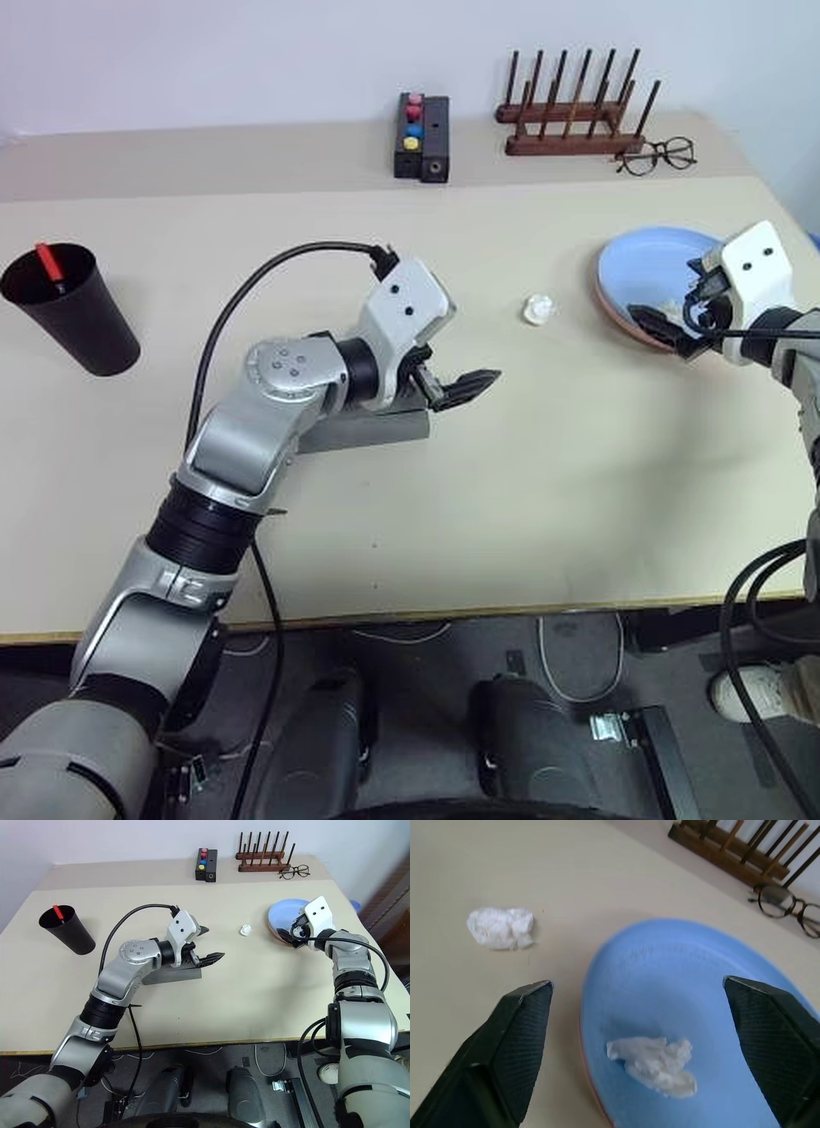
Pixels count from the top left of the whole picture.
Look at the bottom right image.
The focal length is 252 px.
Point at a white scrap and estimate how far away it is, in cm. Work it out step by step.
Position in the image: (657, 1063)
Edges: (650, 1088), (652, 1038)
Apparent size = √((652 - 650)² + (1088 - 1038)²) = 50 px
Real size ≈ 2.9 cm
Depth = focal length · real size / apparent size = 252 · 2.9 / 50 = 14.6 cm
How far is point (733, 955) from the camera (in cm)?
23.2
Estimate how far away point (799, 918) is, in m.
0.375
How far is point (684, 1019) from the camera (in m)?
0.187
